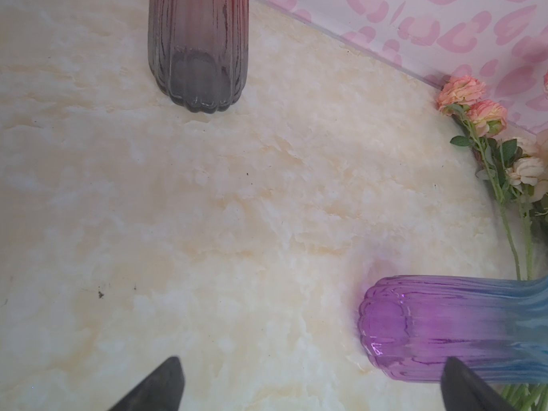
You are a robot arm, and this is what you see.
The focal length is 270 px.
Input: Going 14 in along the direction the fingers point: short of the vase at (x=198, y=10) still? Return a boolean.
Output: false
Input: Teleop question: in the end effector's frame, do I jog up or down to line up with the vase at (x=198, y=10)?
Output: In the gripper's frame, pointing straight at the vase at (x=198, y=10) requires the gripper to move up.
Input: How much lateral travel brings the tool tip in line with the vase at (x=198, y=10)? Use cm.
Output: Roughly 9.0 cm to the left for the vase at (x=198, y=10).
